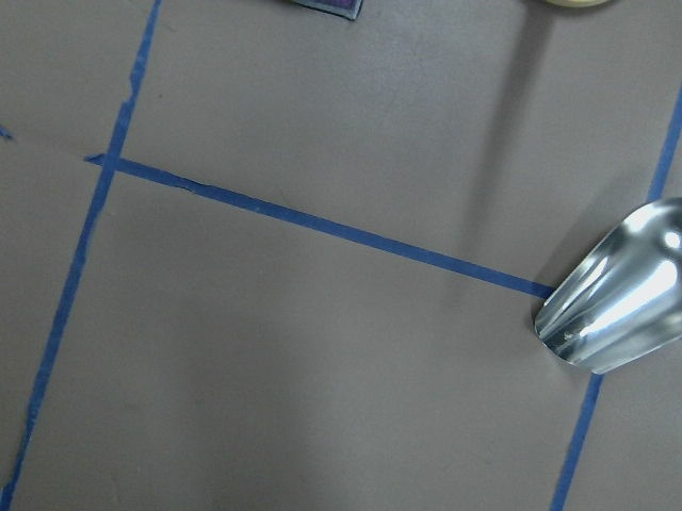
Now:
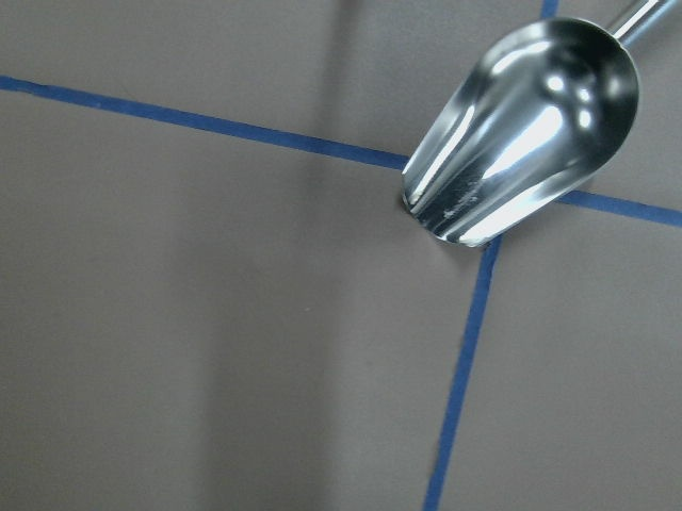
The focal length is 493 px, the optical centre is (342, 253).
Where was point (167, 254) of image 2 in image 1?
[312, 353]
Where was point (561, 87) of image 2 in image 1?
[678, 246]
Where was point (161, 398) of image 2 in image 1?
[294, 486]
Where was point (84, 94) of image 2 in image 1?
[244, 197]
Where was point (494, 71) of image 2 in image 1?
[632, 230]
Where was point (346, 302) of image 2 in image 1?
[472, 407]
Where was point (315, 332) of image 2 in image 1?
[442, 432]
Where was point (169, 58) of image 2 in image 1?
[330, 173]
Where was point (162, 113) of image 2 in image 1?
[318, 223]
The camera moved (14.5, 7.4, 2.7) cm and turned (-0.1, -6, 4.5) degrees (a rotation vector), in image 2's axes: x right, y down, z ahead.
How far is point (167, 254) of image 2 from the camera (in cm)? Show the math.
Same point in image 1: (312, 353)
Lens distortion: small
With the camera's turn undone = (312, 353) rotated by (0.1, 6, -4.5) degrees = (372, 352)
Parallax in x = 372 - 167 = 205 px
Pixels from centre = 372 - 342 = 30 px
Depth = (focal length * move right - pixels from centre * move ahead) / parallax = (493 * 14.5 - 30 * 2.7) / 205 = (7148.5 - 81) / 205 = 7067.5 / 205 = 34.5 cm
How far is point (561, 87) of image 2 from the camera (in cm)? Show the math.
Same point in image 1: (678, 246)
Lens distortion: small
With the camera's turn undone = (678, 246) rotated by (0.1, 6, -4.5) degrees = (758, 214)
Parallax in x = 758 - 561 = 197 px
Pixels from centre = 758 - 342 = 416 px
Depth = (focal length * move right - pixels from centre * move ahead) / parallax = (493 * 14.5 - 416 * 2.7) / 197 = (7148.5 - 1123.2) / 197 = 6025.3 / 197 = 30.6 cm
